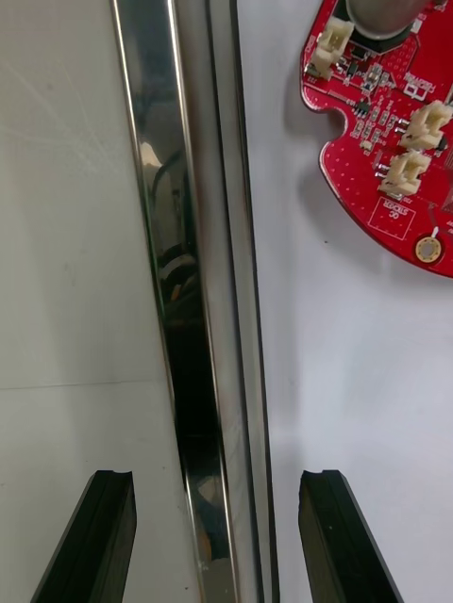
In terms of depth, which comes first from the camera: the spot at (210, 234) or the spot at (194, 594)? The spot at (210, 234) is closest.
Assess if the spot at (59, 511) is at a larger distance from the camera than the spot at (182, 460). Yes
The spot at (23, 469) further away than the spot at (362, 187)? Yes
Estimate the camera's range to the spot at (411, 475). Estimated at 125 millimetres.
